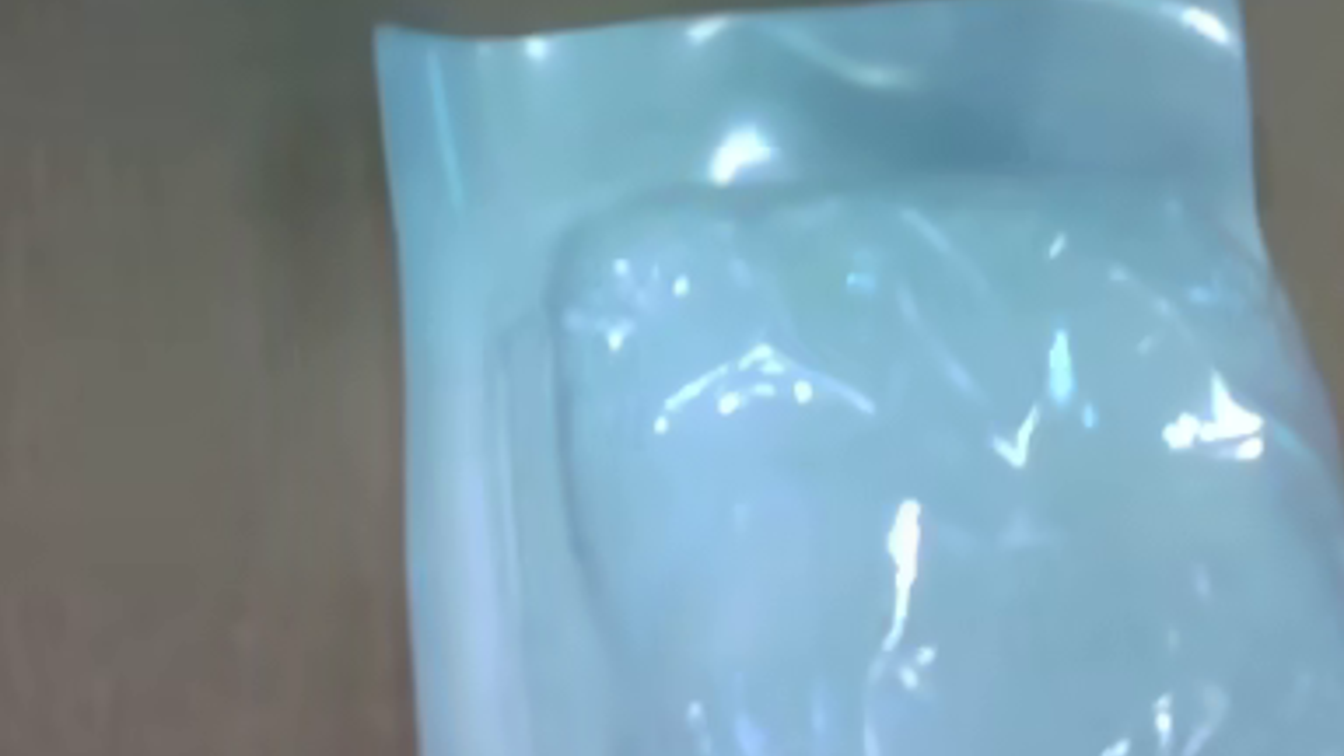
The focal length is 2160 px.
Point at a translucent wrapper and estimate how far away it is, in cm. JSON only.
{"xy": [890, 565], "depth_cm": 12.8}
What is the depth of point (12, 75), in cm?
17.3
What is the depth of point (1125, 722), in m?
0.126
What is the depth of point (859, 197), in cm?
14.3
